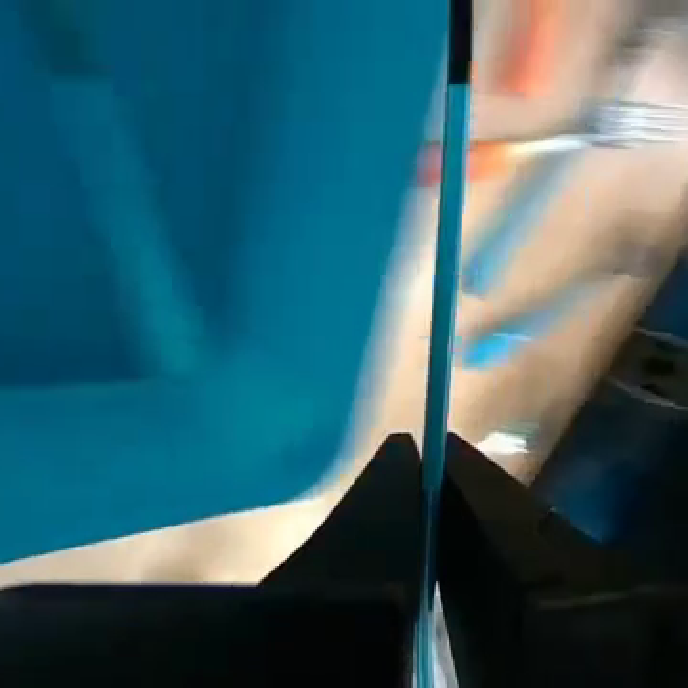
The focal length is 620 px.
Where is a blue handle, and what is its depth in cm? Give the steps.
Pixel: (518, 218)
Edge pixels: (465, 291), (561, 153)
Span in the image = √((561 - 465)² + (291 - 153)²) = 168 px
True span ≈ 8.3 cm
Depth = focal length × true span / span in the image = 620 × 8.3 / 168 = 30.6 cm
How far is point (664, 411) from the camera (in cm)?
41.9
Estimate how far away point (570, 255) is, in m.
0.34
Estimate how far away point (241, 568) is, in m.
0.27
